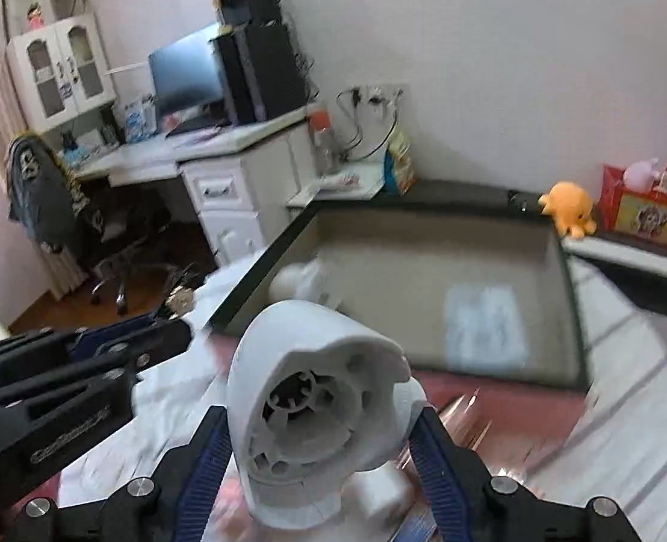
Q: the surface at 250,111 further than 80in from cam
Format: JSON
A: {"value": false}
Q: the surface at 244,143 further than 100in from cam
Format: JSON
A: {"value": false}
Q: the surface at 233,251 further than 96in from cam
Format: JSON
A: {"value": false}
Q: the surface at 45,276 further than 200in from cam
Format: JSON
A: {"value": false}
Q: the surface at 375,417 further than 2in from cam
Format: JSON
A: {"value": true}
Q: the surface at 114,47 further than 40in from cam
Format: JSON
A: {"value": true}
